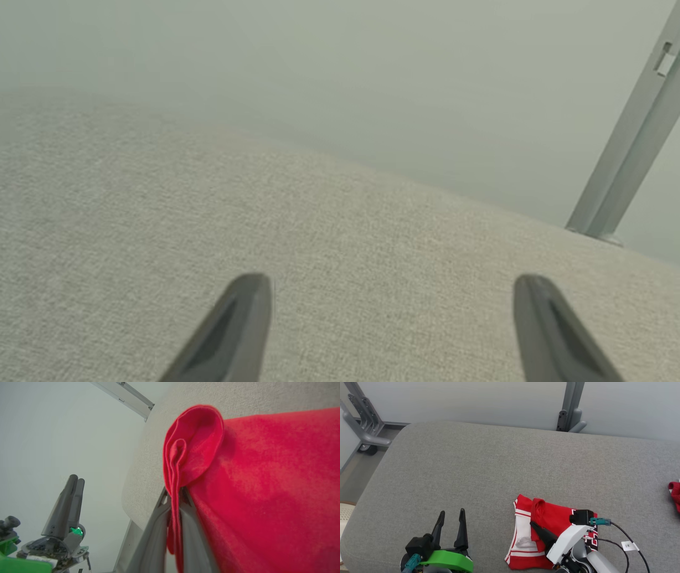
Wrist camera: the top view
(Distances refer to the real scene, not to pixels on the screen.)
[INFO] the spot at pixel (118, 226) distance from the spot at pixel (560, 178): 626 mm
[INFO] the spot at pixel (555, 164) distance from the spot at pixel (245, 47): 431 mm
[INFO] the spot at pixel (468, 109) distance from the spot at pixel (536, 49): 109 mm
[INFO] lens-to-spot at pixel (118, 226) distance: 334 mm
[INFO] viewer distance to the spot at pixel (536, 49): 744 mm
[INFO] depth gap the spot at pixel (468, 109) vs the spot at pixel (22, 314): 524 mm
